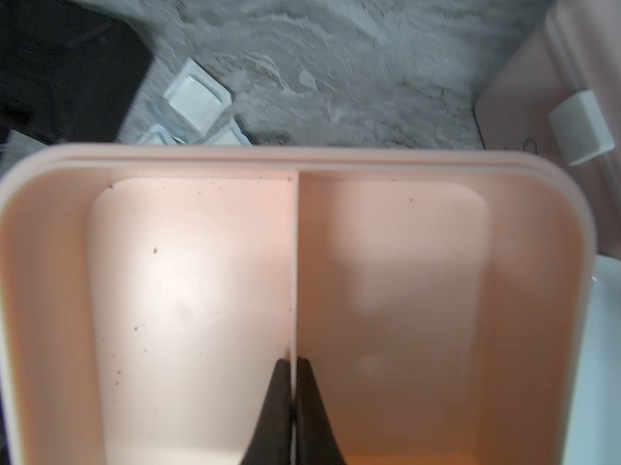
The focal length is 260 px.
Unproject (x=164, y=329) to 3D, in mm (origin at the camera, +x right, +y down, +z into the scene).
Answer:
(-60, 37, 105)

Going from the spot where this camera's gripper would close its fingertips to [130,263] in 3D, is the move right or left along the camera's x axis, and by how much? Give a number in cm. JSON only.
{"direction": "left", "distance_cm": 6.6}

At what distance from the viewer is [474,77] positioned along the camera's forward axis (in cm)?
35.9

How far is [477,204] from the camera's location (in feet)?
0.363

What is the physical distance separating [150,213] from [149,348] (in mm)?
53

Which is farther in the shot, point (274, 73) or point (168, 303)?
point (274, 73)

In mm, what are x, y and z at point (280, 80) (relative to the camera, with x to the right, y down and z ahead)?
(-46, -208, 375)

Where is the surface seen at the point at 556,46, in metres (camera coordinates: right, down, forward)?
(0.183, -0.129, 0.201)

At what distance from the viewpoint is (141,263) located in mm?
98

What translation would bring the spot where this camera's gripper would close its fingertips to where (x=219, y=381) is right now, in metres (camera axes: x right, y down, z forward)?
(-0.036, 0.012, 0.018)

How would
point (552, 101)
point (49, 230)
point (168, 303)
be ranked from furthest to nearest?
point (552, 101), point (168, 303), point (49, 230)

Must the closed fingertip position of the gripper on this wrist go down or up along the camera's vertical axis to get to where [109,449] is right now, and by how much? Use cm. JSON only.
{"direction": "down", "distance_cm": 4.0}

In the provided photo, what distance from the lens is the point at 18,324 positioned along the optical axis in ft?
0.249

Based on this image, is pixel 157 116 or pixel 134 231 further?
pixel 157 116

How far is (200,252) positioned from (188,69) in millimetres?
395

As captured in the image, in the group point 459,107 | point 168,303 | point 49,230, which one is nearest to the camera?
point 49,230

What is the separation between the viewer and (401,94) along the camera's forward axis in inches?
14.22

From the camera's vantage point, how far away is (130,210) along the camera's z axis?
94 millimetres

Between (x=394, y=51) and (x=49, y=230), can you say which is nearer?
(x=49, y=230)

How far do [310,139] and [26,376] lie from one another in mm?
336

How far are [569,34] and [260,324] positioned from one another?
285mm

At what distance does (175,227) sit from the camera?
0.098 m

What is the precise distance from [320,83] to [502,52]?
0.247 metres

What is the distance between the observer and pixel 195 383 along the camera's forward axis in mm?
112

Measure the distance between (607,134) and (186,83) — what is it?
458 mm

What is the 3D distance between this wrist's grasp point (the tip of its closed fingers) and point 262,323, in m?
0.026

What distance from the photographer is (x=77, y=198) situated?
8.6 cm
